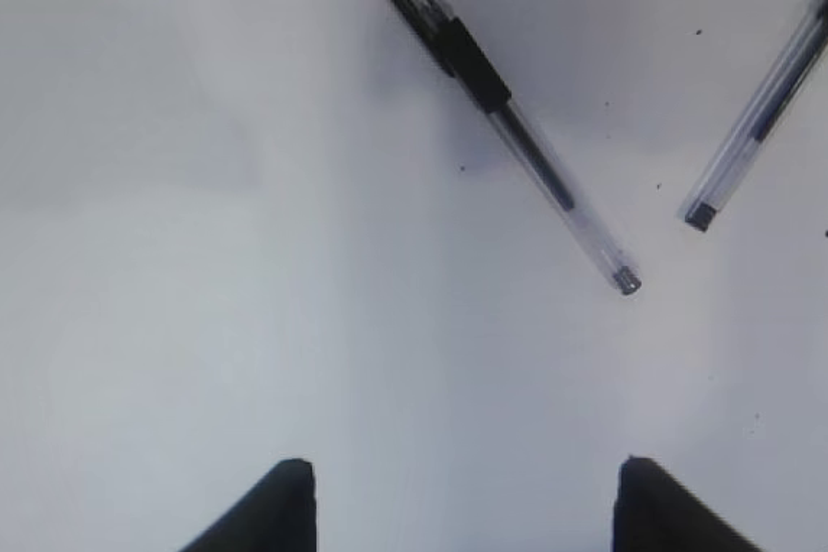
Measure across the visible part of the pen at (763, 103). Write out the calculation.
True size ~ 1.3 cm
Endpoints: (753, 96), (782, 116)
Apparent size = sqrt((782 - 753)**2 + (116 - 96)**2) = 35 px
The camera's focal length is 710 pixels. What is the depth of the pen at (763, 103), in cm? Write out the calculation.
Distance = focal length * true size / apparent size = 710 * 1.3 / 35 = 26.4 cm
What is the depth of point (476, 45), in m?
0.23
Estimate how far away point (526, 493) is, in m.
0.28
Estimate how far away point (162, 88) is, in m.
0.22
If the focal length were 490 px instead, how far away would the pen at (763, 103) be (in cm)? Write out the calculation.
Distance = focal length * true size / apparent size = 490 * 1.3 / 35 = 18.2 cm
